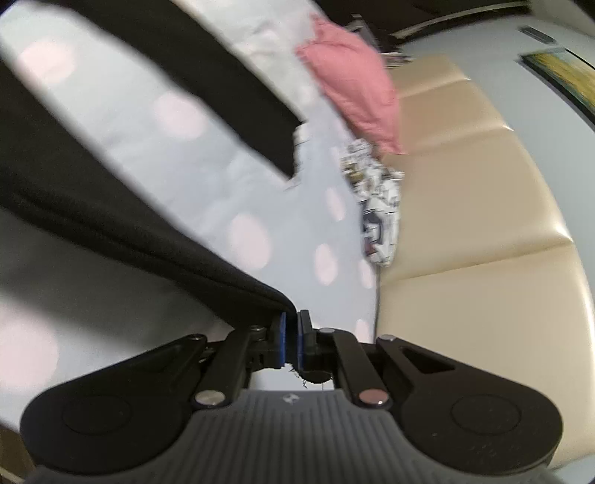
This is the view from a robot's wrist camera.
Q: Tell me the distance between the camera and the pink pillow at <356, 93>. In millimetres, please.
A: about 684 millimeters
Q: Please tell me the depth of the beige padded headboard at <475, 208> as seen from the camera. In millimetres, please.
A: about 602 millimeters
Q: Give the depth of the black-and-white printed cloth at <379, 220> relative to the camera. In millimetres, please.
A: about 644 millimeters
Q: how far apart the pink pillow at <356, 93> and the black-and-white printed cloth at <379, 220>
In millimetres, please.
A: about 373 millimeters
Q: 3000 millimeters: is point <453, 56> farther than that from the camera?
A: nope
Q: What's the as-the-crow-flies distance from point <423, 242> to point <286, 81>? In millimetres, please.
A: about 502 millimeters
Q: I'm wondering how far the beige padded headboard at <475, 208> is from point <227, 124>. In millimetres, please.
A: about 617 millimeters
